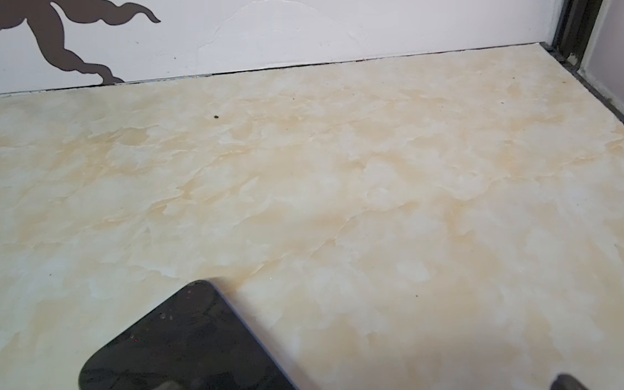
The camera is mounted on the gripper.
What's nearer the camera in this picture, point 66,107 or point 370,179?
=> Point 370,179
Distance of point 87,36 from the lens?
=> Approximately 460 mm
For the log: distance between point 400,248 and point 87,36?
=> Approximately 433 mm
